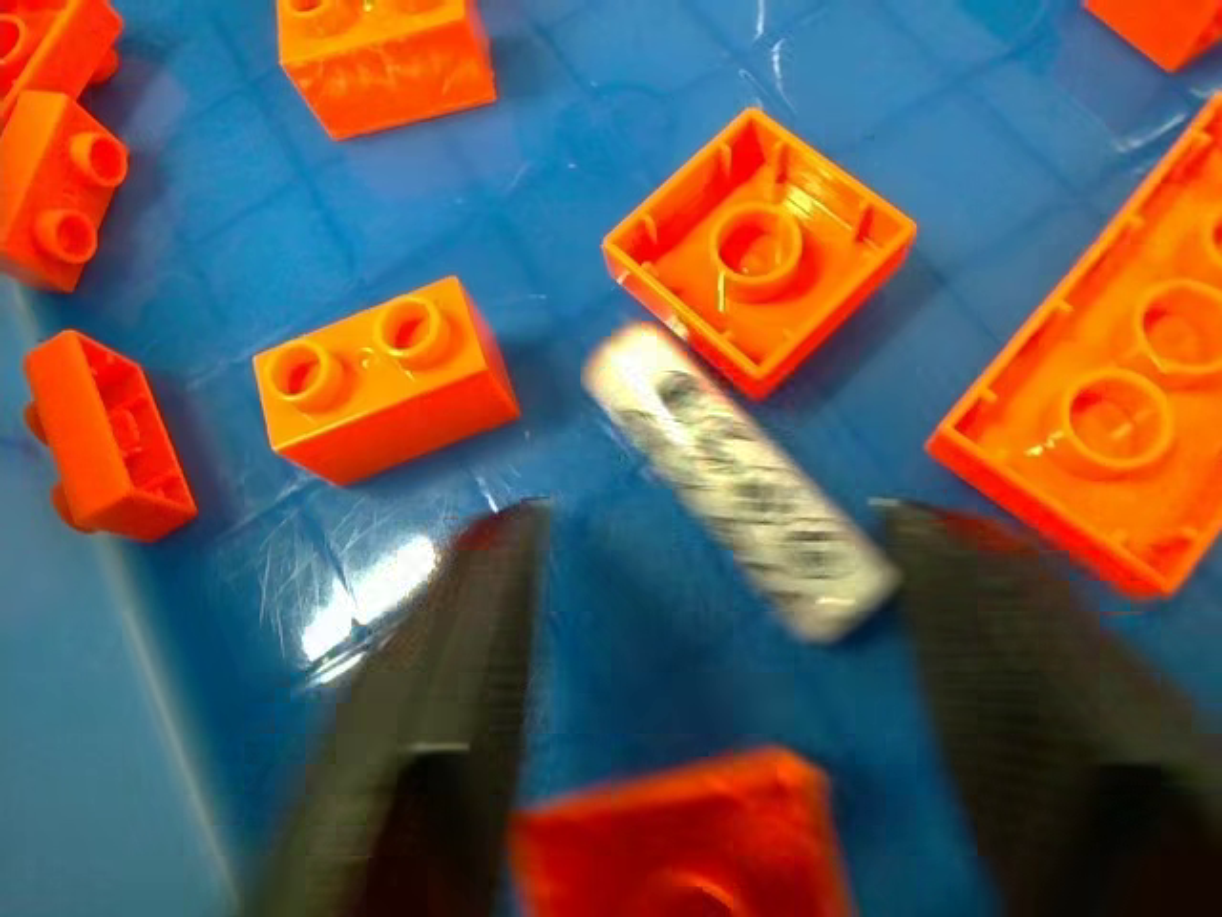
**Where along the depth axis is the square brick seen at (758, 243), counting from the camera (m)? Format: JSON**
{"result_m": 0.119}

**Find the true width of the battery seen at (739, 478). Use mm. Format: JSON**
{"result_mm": 15}

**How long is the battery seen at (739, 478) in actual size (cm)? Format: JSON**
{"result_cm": 5.2}

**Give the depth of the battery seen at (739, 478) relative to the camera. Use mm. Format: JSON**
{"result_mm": 101}

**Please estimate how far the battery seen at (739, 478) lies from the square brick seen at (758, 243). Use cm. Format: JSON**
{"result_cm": 4.1}

